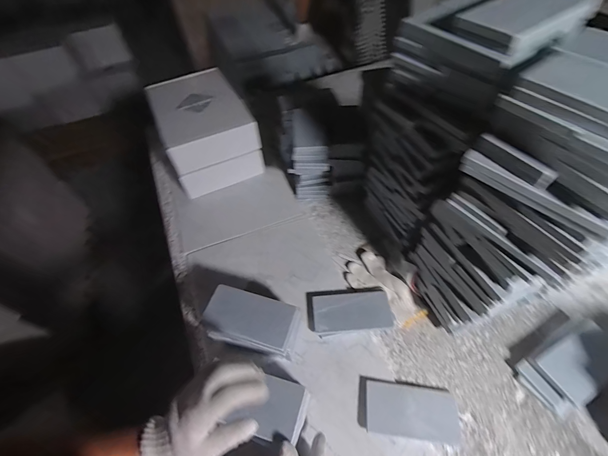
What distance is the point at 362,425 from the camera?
0.493m

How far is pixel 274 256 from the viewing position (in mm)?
709

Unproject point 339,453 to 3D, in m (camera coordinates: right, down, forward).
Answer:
(0.056, 0.355, 0.473)

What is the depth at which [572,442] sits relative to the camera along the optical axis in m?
0.481

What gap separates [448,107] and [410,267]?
0.317m

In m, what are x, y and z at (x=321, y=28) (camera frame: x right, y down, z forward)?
(0.096, -1.123, 1.684)

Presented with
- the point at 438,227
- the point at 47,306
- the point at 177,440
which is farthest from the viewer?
the point at 47,306

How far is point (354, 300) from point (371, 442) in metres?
0.233

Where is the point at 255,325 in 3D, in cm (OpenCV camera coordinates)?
(-8.1, 16.3, 50.3)

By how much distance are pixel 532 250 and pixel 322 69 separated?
5.882 ft

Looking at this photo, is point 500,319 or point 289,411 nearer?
point 289,411

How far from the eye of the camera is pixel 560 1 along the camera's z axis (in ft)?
1.133

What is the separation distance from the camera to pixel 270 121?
119.8 cm

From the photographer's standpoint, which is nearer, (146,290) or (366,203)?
(366,203)

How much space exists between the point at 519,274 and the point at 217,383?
0.390 m

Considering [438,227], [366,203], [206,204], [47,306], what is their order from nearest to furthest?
[438,227] → [366,203] → [206,204] → [47,306]

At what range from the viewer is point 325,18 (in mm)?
1649

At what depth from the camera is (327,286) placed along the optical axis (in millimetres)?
659

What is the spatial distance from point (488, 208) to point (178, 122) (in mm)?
785

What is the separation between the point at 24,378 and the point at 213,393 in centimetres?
163.3

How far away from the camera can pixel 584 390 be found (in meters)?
0.488

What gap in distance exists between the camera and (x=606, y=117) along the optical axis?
0.253 meters

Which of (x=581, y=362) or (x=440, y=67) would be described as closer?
(x=440, y=67)
